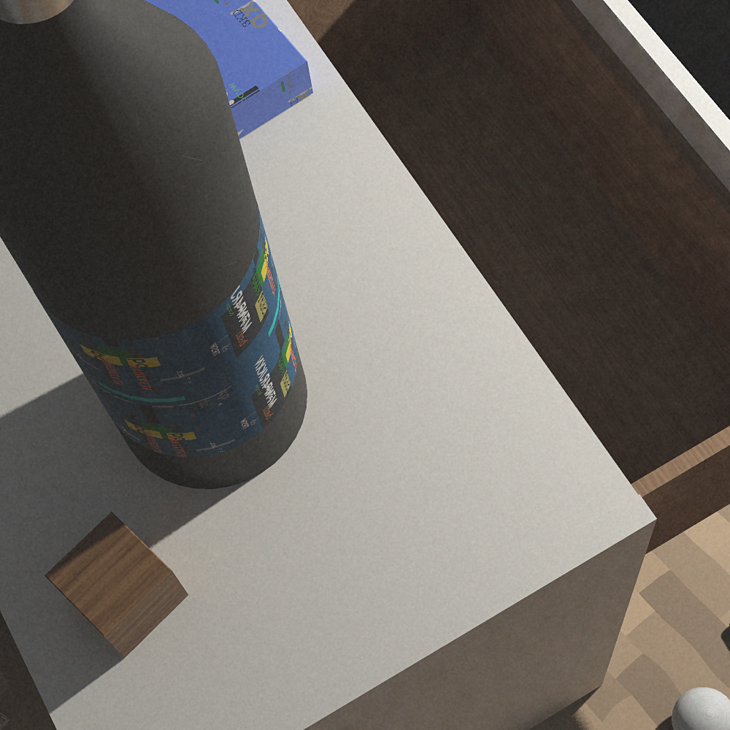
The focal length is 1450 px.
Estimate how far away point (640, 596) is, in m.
0.953
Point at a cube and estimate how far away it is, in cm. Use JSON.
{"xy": [117, 584], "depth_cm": 59.8}
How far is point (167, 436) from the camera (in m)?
0.595
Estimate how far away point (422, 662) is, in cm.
61.8
